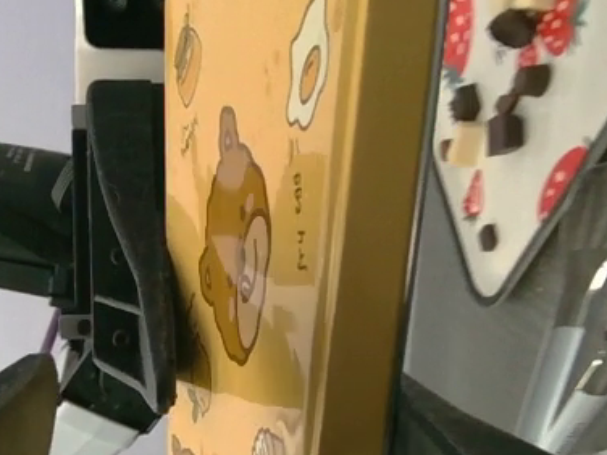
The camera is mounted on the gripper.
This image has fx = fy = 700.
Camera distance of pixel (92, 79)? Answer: Roughly 0.254 meters
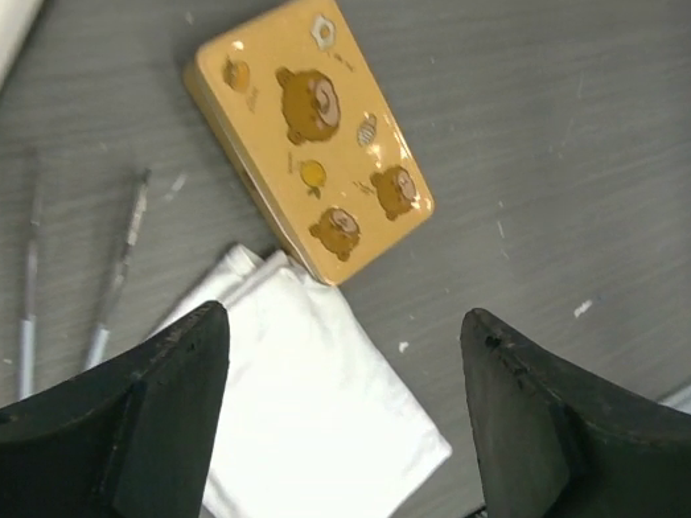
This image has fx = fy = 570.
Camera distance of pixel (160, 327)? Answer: Roughly 0.416 meters
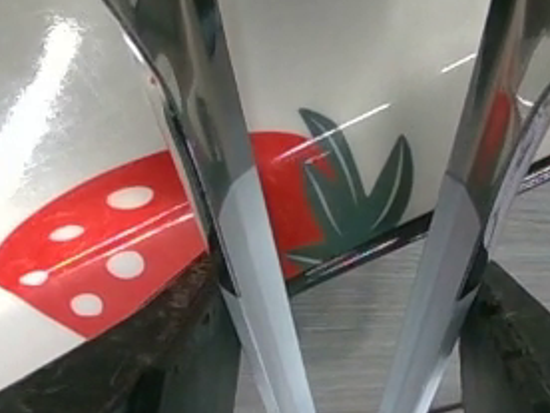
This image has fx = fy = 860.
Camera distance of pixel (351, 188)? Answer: Roughly 0.150 meters
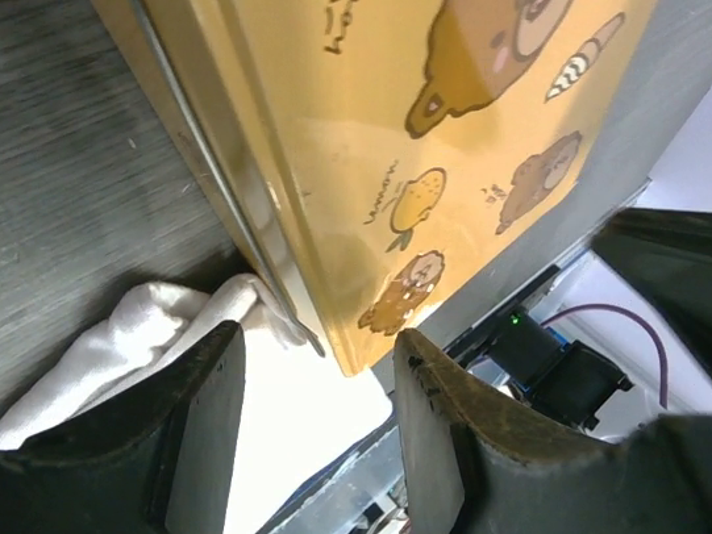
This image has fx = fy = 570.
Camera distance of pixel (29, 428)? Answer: Roughly 0.158 meters
